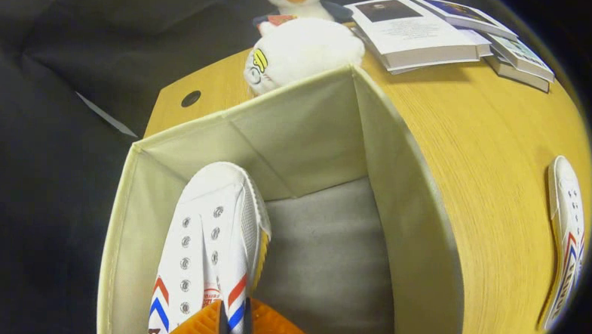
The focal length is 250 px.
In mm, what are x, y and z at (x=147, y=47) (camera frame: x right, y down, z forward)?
(-384, -422, 543)

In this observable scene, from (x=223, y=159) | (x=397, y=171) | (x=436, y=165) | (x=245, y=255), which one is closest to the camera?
(x=245, y=255)

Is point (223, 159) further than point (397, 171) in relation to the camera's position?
Yes

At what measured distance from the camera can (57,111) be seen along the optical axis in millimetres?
474

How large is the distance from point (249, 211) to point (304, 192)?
145 millimetres

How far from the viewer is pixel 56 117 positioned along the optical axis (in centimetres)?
47.0

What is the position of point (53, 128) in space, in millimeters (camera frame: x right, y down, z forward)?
(-679, -178, 459)

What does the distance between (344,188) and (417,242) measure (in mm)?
152

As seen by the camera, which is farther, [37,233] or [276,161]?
[37,233]

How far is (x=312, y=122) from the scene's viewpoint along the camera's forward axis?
0.182m

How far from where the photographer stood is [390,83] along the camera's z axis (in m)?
0.353

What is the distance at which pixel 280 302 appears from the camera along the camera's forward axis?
23.8 cm

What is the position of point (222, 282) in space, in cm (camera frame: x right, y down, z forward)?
(-3.8, 7.2, 11.6)

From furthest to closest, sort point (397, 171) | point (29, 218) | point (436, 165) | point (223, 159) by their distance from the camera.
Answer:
point (29, 218), point (436, 165), point (223, 159), point (397, 171)

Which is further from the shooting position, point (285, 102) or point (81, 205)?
point (81, 205)

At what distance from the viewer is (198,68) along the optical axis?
25.60 inches

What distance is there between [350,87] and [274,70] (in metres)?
0.204

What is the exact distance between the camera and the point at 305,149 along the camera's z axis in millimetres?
213

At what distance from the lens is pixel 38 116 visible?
0.407 metres

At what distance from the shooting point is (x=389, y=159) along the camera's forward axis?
0.159m

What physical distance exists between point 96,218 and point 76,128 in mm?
338

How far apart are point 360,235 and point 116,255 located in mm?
231

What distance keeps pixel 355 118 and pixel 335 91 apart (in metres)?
0.036
